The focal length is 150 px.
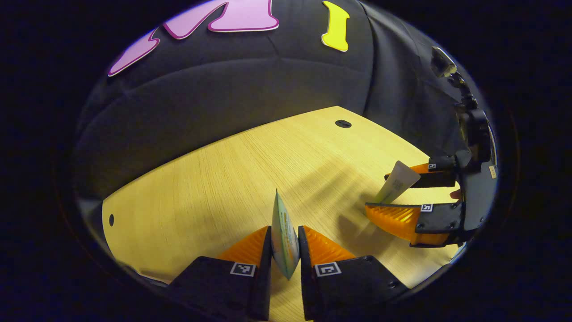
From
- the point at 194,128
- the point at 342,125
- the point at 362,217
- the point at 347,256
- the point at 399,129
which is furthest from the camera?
the point at 399,129

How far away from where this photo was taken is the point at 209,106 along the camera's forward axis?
0.887 feet

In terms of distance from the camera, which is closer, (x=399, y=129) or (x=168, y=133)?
(x=168, y=133)

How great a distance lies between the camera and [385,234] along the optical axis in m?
0.175

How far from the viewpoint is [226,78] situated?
239mm

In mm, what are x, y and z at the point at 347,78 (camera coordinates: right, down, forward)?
(237, -397, 453)

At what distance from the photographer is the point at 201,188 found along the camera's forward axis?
0.806 ft

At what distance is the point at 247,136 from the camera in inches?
14.88

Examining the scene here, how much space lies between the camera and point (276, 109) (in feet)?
1.327

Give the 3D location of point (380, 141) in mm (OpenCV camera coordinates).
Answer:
(284, -81, 381)

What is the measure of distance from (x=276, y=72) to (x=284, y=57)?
5.5 cm

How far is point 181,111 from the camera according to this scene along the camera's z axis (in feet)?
0.750

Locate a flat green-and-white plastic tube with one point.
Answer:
(283, 239)

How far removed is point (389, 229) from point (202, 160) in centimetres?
38.5

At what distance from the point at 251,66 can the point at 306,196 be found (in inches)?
13.05

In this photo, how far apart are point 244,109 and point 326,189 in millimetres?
294

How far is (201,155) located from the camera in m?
0.319

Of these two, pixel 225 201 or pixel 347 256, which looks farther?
pixel 225 201
